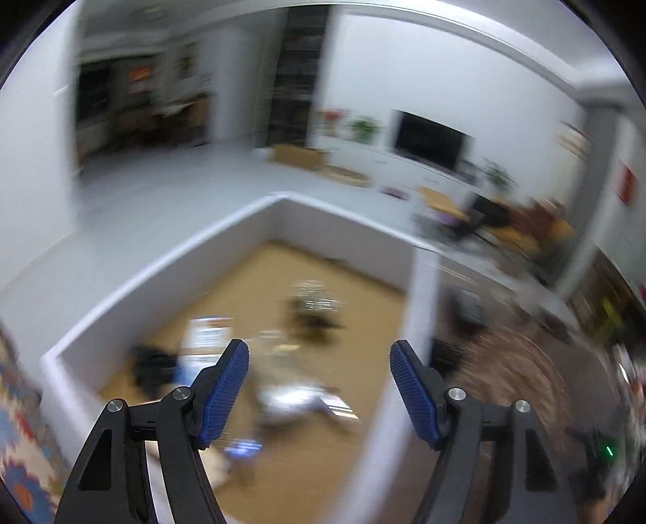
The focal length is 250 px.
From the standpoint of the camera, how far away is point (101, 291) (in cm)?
92.6

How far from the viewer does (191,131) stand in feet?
10.134

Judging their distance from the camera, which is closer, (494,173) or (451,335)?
(451,335)

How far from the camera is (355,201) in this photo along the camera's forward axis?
224.5 cm

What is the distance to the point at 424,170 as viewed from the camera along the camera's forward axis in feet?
8.271

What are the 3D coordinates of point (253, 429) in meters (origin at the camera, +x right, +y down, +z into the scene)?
(-0.067, 0.161, 0.226)

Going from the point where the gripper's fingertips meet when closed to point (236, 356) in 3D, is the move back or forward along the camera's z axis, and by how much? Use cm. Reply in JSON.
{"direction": "back", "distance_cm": 3.3}

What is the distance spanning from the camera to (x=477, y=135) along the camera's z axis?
2059mm

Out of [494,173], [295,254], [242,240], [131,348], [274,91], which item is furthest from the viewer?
[274,91]

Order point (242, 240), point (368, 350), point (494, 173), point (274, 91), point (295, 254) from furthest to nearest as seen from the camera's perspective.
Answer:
point (274, 91), point (494, 173), point (295, 254), point (242, 240), point (368, 350)

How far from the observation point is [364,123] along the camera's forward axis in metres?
2.565

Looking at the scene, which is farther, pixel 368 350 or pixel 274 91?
pixel 274 91

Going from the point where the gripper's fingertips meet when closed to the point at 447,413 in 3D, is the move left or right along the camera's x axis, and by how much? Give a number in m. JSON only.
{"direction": "right", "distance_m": 0.044}

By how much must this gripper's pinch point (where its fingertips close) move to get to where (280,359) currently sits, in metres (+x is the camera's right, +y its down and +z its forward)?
(-0.041, 0.059, 0.148)

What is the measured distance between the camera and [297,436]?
23.1 centimetres

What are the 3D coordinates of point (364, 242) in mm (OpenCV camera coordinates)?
(87, -67, 440)

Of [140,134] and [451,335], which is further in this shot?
[140,134]

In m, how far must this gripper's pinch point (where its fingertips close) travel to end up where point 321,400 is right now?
0.162

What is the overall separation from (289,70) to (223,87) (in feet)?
3.892

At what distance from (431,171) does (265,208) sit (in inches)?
108.82

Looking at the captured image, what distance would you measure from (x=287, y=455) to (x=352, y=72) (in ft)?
11.123

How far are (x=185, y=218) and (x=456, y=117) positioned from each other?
9.616 feet

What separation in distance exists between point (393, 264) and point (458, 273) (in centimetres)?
25.7

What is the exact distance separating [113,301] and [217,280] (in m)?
0.182

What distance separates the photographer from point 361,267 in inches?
18.13

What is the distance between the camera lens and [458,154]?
2298 mm

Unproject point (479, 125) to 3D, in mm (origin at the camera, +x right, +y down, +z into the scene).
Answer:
(1861, -1749, 1986)
